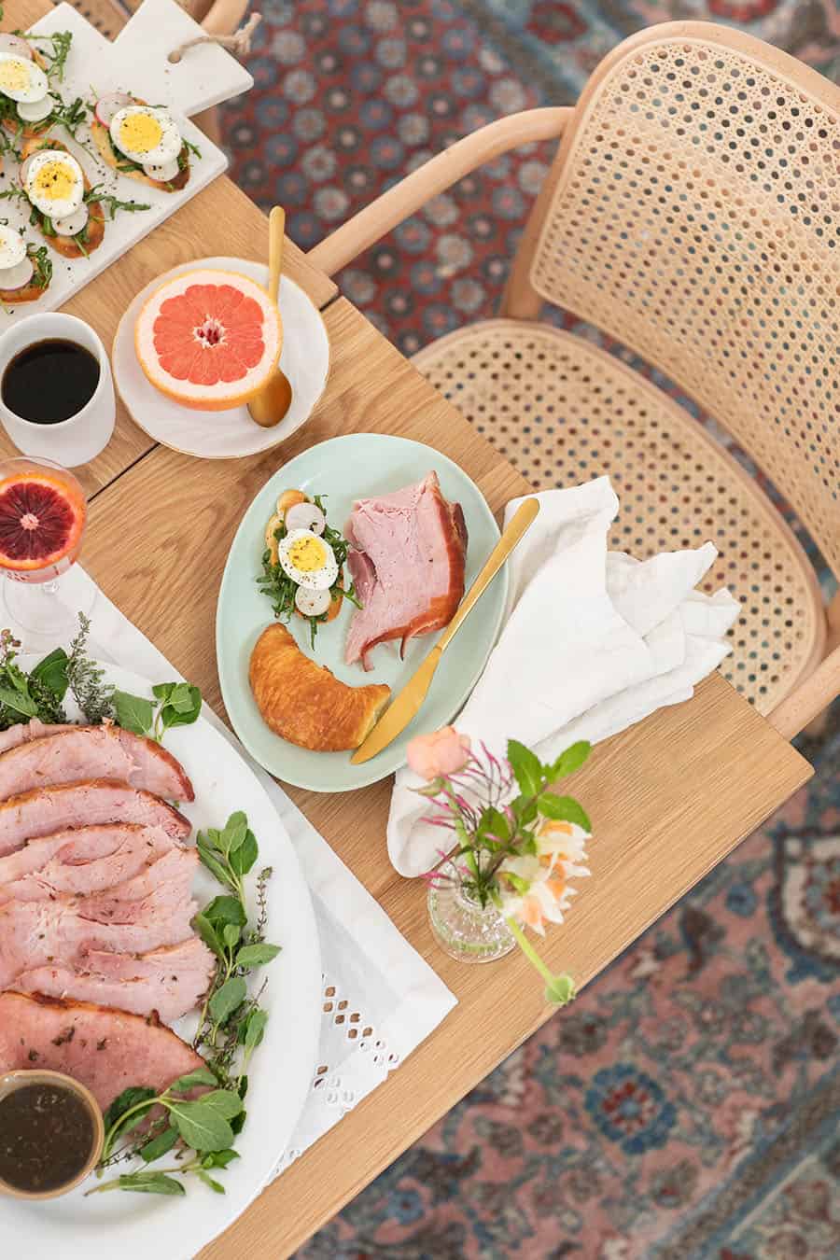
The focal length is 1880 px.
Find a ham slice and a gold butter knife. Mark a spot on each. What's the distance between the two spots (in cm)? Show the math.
Ham slice: at (130, 979), depth ≈ 129.2 cm
Gold butter knife: at (433, 658), depth ≈ 135.9 cm
Gap across the image ≈ 30.4 cm
Depth gap = 135.9 - 129.2 = 6.7 cm
Distance = √(gap across the image² + depth gap²) = √(30.4² + 6.7²) = 31.1 cm
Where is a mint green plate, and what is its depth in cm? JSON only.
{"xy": [253, 608], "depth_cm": 138.4}
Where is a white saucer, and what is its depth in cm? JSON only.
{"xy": [237, 420], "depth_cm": 142.1}
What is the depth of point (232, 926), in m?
1.30
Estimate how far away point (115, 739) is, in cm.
131.8
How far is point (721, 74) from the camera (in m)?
1.48
